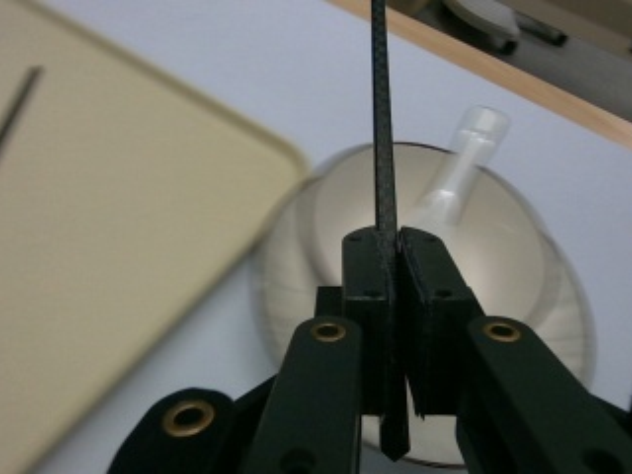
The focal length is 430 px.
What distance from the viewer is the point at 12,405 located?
187mm

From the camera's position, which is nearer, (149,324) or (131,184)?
(149,324)

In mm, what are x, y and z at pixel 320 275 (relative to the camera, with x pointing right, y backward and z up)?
(2, -176, -16)

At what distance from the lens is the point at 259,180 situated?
0.926 feet

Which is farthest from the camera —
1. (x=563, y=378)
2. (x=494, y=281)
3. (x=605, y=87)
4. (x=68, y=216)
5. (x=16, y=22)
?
(x=605, y=87)

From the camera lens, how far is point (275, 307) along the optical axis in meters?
0.212

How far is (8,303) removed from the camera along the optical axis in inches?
8.44

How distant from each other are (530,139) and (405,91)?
0.374 feet

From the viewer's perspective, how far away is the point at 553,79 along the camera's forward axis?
1508mm

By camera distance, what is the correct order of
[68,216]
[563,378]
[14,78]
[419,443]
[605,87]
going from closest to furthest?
[563,378], [419,443], [68,216], [14,78], [605,87]

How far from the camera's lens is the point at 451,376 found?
0.255 feet

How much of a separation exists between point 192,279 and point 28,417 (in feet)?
0.290

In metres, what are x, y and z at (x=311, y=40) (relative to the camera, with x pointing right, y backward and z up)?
(-0.004, -0.401, 0.183)

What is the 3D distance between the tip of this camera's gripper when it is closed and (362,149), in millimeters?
117

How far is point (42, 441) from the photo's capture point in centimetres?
18.0

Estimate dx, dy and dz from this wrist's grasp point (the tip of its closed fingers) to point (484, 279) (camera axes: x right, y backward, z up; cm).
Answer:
(6.0, -8.1, -1.1)

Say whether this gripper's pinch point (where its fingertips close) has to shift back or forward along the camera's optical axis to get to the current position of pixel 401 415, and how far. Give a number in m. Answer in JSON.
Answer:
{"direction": "back", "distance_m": 0.026}

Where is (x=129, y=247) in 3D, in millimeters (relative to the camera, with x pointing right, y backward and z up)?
(-101, -240, -6)

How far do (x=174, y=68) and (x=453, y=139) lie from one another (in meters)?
0.228

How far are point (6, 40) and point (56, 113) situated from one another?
96 mm

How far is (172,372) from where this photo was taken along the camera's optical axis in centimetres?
20.6

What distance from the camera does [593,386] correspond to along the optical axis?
224mm

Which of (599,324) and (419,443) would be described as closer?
(419,443)

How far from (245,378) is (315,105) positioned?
0.724 feet

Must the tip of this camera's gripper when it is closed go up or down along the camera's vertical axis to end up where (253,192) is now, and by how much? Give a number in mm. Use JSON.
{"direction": "up", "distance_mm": 37}

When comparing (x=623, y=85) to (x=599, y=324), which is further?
(x=623, y=85)

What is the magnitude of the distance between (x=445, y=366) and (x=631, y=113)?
1.828m
